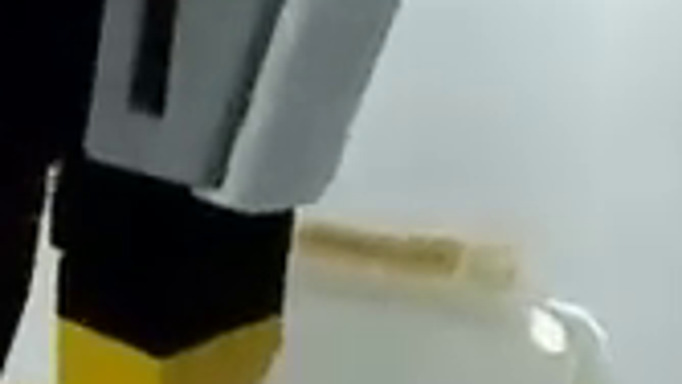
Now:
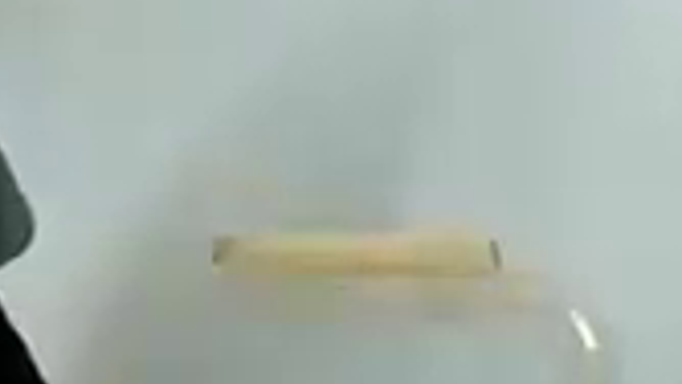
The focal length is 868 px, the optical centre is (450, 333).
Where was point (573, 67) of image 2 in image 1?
[586, 102]
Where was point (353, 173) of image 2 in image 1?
[364, 168]
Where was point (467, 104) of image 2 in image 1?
[481, 120]
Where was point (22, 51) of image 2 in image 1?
out of view
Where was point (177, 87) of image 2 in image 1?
hidden
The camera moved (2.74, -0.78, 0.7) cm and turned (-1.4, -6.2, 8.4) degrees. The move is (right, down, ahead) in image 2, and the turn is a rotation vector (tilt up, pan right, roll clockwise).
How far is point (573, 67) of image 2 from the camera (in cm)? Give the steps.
Match in image 1: (586, 102)
Lens distortion: too large to triangulate
Estimated depth ≈ 30.7 cm
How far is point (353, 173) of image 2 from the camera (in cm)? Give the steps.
Match in image 1: (364, 168)
Lens distortion: small
Corrected for the turn = (364, 168) rotated by (1.4, 6.2, -8.4) degrees = (433, 155)
Disparity in x = 433 - 353 = 80 px
Pixels from centre = 433 - 450 = -17 px
Depth = (focal length · move right - pixels from centre · move ahead) / disparity = (868 · 2.74 - (-17) · 0.7) / 80 = (2378.32 - (-11.9)) / 80 = 2390.22 / 80 = 29.9 cm
